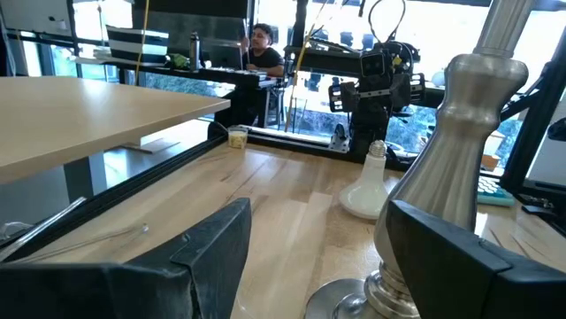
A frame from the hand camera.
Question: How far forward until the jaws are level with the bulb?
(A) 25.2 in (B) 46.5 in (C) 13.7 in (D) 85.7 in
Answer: C

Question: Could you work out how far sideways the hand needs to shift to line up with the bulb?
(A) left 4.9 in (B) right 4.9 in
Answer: B

